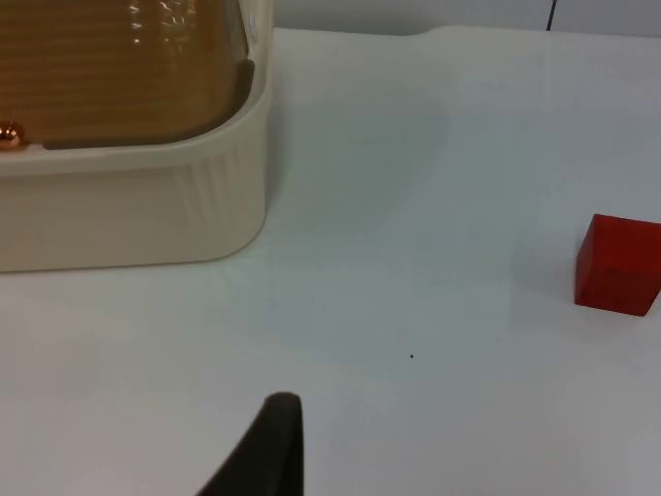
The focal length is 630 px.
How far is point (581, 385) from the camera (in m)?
0.424
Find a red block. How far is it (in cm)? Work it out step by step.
Position in the image: (617, 265)
Edge pixels: (612, 311), (626, 219)
Size in pixels = √((626 - 612)² + (311 - 219)²) = 93 px
Actual size ≈ 6.7 cm
Distance from the camera = focal length × actual size / size in pixels = 630 × 6.7 / 93 = 45.4 cm
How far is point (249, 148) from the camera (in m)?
0.441
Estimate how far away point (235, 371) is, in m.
0.440
